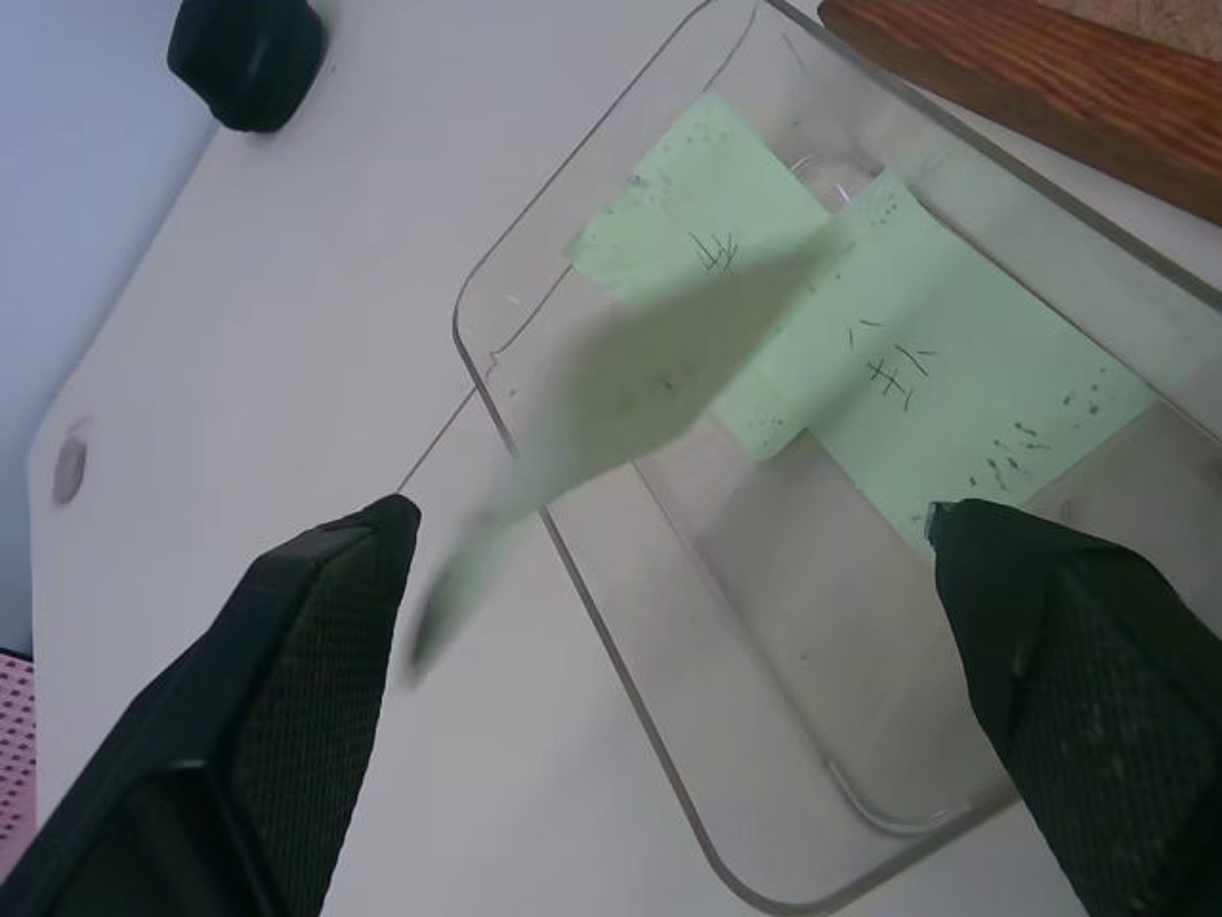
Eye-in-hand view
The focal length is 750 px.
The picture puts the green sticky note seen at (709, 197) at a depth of 192 mm.
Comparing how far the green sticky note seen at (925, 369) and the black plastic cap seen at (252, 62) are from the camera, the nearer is the green sticky note.
